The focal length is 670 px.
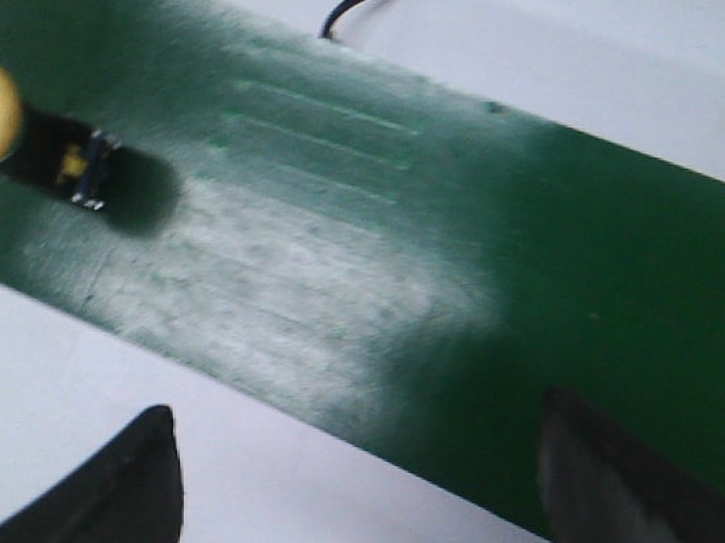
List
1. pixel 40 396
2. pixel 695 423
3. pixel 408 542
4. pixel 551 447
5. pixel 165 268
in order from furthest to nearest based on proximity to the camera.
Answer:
pixel 40 396 → pixel 408 542 → pixel 165 268 → pixel 695 423 → pixel 551 447

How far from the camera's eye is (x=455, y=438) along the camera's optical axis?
10.01 inches

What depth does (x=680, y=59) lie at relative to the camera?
0.328 meters

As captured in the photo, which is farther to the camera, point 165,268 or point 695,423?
point 165,268

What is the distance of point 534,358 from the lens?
255 millimetres

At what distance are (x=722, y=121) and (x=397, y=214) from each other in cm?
17.3

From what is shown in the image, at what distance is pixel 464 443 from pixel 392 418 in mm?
28

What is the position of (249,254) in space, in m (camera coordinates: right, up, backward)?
(-0.045, 0.007, -0.268)

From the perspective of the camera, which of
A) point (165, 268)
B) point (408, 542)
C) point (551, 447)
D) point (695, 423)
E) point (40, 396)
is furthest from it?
point (40, 396)

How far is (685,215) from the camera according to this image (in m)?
0.254

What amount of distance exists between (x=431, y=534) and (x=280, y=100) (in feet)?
0.682

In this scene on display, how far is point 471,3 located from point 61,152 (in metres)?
0.208

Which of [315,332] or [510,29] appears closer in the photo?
[315,332]

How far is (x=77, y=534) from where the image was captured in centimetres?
7.6

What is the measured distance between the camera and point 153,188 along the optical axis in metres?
0.274

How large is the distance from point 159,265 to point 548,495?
19.9cm

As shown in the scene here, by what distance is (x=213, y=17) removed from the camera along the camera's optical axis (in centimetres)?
27.8

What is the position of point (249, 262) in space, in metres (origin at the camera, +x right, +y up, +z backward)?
(-0.045, 0.004, -0.268)

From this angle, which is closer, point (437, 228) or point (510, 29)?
point (437, 228)

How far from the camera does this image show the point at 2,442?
342mm

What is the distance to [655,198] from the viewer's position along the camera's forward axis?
0.256 m

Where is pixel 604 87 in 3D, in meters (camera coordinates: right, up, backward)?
(0.117, 0.089, -0.330)

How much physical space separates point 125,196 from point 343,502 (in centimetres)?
17.3
